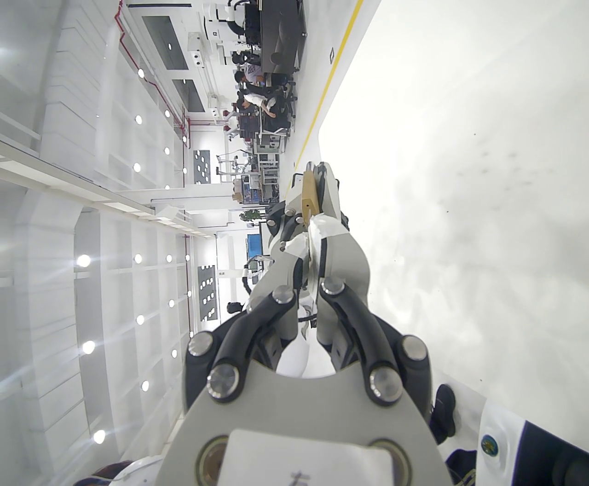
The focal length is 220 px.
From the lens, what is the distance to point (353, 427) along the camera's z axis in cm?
6.2

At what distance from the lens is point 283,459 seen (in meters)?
0.055

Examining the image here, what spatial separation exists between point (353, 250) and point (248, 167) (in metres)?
7.159

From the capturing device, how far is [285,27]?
10.754 ft

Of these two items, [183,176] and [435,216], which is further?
[183,176]

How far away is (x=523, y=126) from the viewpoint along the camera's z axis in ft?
0.592

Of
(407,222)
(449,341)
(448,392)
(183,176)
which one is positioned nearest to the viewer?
(449,341)

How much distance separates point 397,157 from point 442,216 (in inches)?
5.23

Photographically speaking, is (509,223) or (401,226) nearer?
(509,223)

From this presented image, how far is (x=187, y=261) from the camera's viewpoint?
725.7 cm

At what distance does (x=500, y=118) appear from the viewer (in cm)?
19.9

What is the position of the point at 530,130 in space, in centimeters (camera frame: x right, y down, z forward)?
(20.0, -8.8, 17.5)

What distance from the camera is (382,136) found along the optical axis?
1.308ft

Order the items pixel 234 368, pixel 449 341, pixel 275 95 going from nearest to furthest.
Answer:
1. pixel 234 368
2. pixel 449 341
3. pixel 275 95

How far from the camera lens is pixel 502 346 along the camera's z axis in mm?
214

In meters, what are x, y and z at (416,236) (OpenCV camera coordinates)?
(0.179, 0.007, 0.333)

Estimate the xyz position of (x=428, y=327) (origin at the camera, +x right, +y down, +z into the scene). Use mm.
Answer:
(193, 142, 320)

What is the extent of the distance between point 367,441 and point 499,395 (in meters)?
0.274

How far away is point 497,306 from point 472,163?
15.4 cm

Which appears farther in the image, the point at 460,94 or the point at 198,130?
the point at 198,130

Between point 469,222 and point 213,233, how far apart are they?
299.81 inches

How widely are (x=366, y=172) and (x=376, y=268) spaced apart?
20.3cm

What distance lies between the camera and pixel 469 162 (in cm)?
23.7
